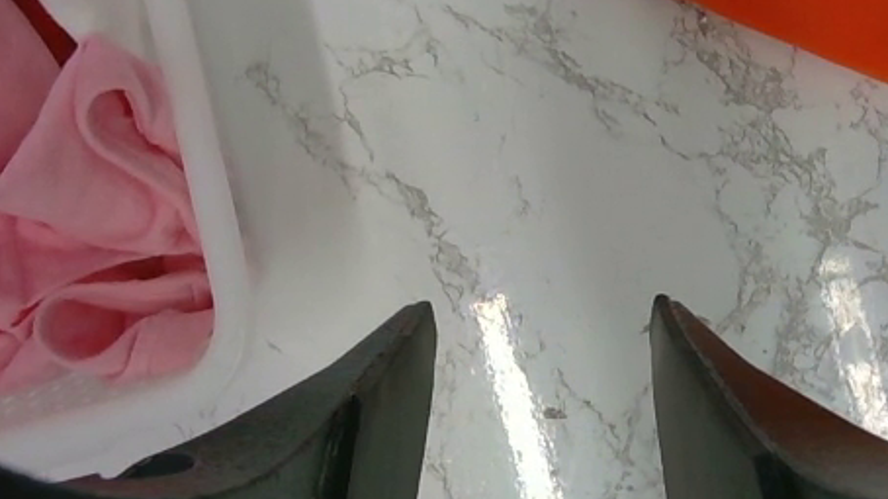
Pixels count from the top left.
Query: Suppose the image is mirrored across its vertical midline. Is the crumpled pale pink cloth t-shirt at (28,204) then right or left of centre?
Result: right
Query: The white plastic slatted basket at (204,165) would end up on which side, left or right, if the picture were turned through 360°?
Result: left
